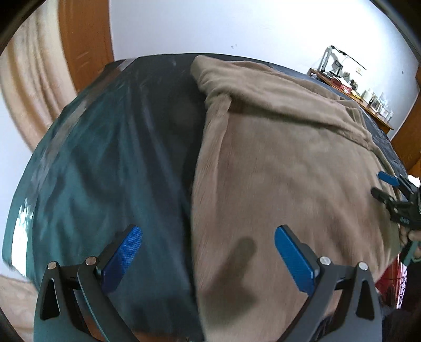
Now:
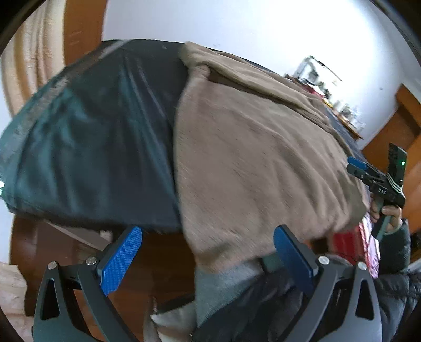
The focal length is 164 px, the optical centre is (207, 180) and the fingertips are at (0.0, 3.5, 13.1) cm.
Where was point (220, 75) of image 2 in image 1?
[245, 104]
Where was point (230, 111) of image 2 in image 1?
[262, 168]
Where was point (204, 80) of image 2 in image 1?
[225, 120]
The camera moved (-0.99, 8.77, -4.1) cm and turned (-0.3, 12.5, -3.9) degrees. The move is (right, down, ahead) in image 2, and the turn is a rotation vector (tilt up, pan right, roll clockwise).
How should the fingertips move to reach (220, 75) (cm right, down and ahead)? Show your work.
In image 1: (245, 104)
Lens distortion: too large to triangulate
Depth ≈ 25.6 cm
Right of the camera ≈ 2.3 cm
Down from the camera ≈ -19.3 cm
Offset = (right, down, depth) - fingertips = (2.3, -19.3, 25.6) - (0.0, 3.5, 13.1) = (2.3, -22.8, 12.5) cm
Between the fingers? no
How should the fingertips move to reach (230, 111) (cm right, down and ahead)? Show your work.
In image 1: (262, 168)
Lens distortion: too large to triangulate
Depth ≈ 21.7 cm
Right of the camera ≈ 3.2 cm
Down from the camera ≈ -9.9 cm
Offset = (right, down, depth) - fingertips = (3.2, -9.9, 21.7) - (0.0, 3.5, 13.1) = (3.2, -13.4, 8.6) cm
Between the fingers? no
